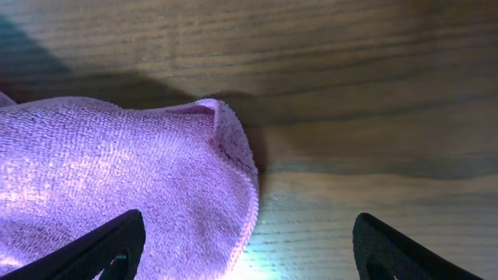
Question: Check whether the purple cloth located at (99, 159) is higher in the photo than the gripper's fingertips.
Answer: yes

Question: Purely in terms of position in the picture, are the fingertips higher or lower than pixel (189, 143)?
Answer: lower

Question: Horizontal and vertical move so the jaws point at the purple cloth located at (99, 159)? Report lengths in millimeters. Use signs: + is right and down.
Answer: -81, -3

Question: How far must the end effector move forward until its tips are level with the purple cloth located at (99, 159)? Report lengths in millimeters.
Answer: 49

